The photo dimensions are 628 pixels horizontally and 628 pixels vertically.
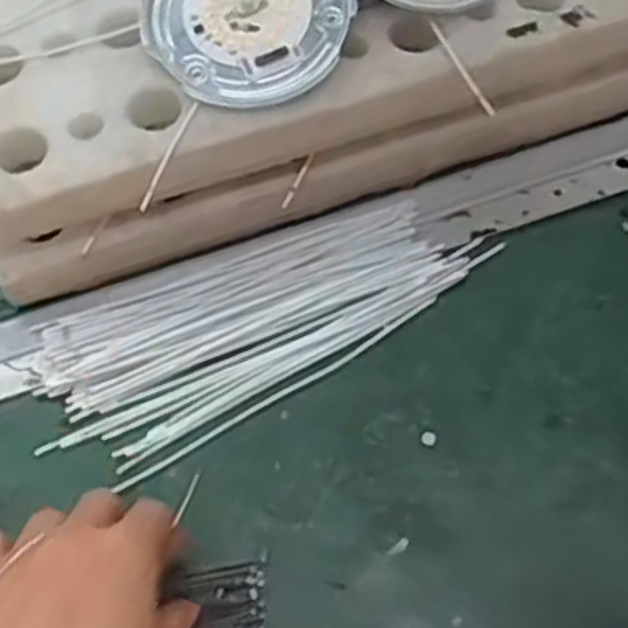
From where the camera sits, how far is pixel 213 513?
16.72 inches

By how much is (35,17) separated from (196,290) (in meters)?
0.175

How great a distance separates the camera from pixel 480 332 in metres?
0.475

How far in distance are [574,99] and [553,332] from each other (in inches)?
5.54

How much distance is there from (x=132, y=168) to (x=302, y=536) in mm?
187

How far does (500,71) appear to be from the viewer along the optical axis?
476 millimetres

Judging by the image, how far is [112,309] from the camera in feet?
1.555

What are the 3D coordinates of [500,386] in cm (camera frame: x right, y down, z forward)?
(8.9, 3.4, 45.8)

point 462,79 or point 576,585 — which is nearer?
point 576,585

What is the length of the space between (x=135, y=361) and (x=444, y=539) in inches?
6.61

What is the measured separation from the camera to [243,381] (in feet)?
1.516

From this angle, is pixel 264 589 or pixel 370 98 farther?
pixel 370 98

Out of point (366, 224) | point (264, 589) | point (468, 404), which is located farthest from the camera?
point (366, 224)

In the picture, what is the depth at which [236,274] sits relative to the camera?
48.7 centimetres

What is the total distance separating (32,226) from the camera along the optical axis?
17.51 inches

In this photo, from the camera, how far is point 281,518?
0.428 m

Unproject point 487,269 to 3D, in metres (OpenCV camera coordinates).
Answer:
(0.090, -0.024, 0.495)

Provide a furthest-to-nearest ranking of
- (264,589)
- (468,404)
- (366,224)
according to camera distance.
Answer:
(366,224)
(468,404)
(264,589)

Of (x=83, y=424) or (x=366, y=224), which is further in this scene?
(x=366, y=224)

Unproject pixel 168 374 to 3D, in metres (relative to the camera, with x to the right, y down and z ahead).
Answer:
(-0.072, 0.030, 0.460)

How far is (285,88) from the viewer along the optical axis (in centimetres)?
45.6

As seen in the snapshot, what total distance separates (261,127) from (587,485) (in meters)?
0.223

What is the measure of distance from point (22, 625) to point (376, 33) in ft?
1.068
